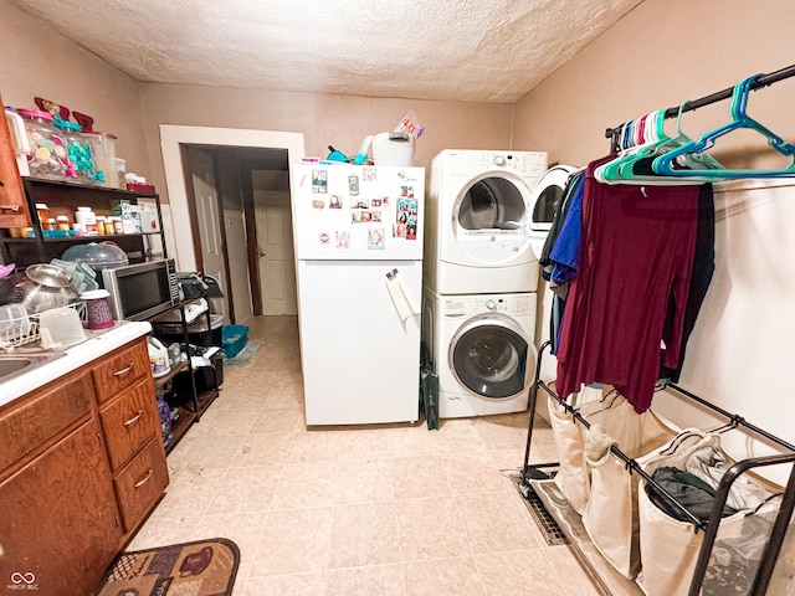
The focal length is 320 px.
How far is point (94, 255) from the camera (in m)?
1.619
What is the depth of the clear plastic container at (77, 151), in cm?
153.4
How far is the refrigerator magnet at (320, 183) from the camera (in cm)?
167.9
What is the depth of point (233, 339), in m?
3.255
